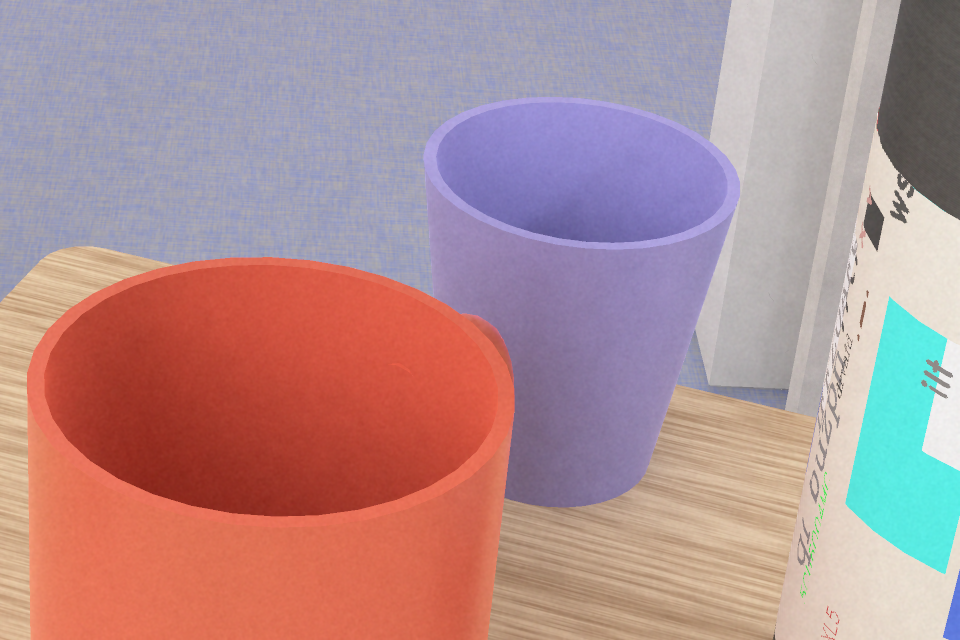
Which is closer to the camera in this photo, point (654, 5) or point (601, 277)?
point (601, 277)

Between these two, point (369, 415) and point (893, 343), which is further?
point (369, 415)

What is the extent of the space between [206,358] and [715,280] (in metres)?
1.823

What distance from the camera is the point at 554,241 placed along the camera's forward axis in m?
0.522

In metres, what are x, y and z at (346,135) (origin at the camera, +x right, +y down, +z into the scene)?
(-0.151, -0.209, 2.654)

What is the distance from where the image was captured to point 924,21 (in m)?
0.387

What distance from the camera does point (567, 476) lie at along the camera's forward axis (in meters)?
0.566

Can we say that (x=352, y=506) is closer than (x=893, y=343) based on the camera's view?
No

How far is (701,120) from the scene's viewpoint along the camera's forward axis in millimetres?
2768

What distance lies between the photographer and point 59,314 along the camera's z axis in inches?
24.65

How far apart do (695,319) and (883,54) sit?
146.2 cm

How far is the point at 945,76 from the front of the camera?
383 mm

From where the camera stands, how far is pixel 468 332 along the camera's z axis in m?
0.441

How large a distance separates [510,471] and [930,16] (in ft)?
0.697

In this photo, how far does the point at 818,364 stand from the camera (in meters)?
2.138

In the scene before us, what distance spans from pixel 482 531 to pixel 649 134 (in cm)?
18.9

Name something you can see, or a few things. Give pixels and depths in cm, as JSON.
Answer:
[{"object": "cup", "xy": [574, 297], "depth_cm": 53.0}]

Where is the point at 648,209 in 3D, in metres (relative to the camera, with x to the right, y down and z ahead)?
(0.042, -0.028, 0.586)
